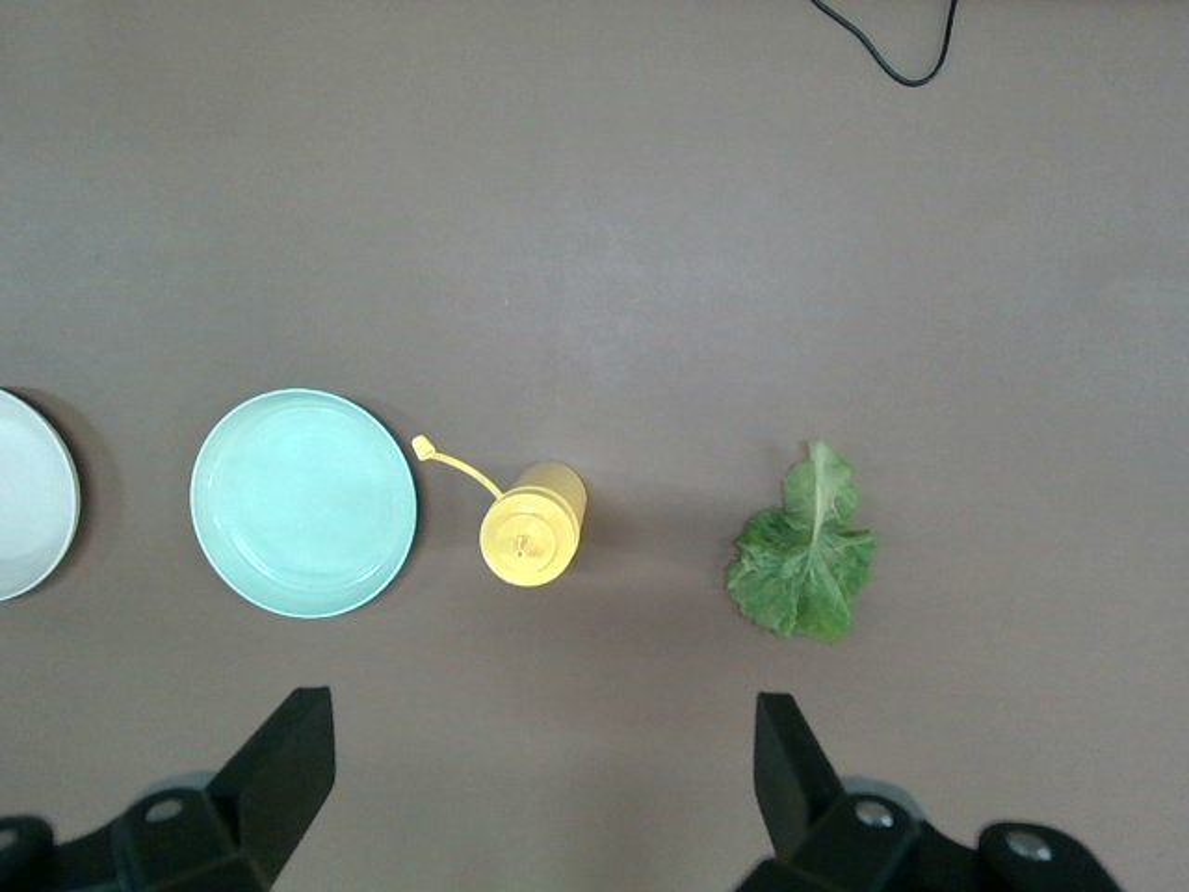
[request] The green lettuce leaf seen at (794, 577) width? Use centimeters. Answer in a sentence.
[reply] To fit around the green lettuce leaf seen at (794, 577), the fingers should spread 11 cm.
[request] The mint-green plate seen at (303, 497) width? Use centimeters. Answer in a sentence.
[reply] To fit around the mint-green plate seen at (303, 497), the fingers should spread 20 cm.
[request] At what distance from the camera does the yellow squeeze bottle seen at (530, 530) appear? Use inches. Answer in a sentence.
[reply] The yellow squeeze bottle seen at (530, 530) is at a depth of 18 in.
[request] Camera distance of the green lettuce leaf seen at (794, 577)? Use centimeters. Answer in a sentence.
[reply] The green lettuce leaf seen at (794, 577) has a depth from the camera of 60 cm.
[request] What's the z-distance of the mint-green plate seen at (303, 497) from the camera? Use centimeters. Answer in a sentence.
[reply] Looking through the camera, the mint-green plate seen at (303, 497) is about 63 cm away.
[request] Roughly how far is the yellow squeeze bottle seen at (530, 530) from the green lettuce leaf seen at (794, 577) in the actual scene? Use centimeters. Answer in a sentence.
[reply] The direct distance between the yellow squeeze bottle seen at (530, 530) and the green lettuce leaf seen at (794, 577) works out to 26 cm.
